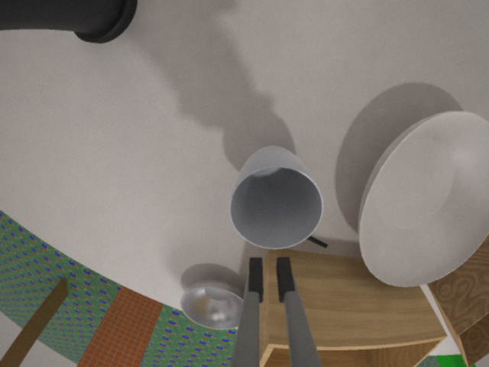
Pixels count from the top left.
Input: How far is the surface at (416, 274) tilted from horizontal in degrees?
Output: 69
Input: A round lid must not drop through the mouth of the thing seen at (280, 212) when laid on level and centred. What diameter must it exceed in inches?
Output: 3
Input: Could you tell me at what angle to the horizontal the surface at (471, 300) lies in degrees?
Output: 90
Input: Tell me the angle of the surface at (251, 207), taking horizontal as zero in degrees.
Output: 84
